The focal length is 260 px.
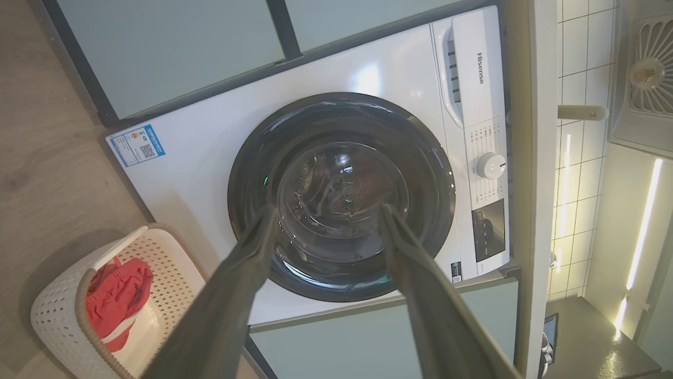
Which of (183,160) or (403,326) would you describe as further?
(403,326)

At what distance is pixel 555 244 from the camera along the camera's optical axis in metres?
1.043

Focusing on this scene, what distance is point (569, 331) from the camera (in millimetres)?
1011

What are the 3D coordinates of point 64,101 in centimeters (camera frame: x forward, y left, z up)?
(50.6, 55.8, 16.1)

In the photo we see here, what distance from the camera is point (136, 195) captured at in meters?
0.596

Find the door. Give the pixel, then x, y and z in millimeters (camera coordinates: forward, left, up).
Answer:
(342, 195), at (582, -14, -33)

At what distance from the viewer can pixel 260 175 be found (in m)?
0.533

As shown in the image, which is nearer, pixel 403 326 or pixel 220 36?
pixel 220 36

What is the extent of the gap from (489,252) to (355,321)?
0.396 meters

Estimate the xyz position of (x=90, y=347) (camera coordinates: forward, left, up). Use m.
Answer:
(0.331, 0.334, -0.228)

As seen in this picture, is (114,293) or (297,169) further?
(297,169)

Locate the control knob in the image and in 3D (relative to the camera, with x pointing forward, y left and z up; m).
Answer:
(490, 166), at (0.524, -0.316, 0.029)

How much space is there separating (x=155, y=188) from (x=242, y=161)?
0.793 feet

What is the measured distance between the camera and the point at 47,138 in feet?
1.502

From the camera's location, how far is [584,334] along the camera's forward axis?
38.82 inches

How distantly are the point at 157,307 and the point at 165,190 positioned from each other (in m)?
0.261

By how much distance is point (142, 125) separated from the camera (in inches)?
20.75

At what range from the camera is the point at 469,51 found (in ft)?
1.508

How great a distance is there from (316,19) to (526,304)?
822 millimetres
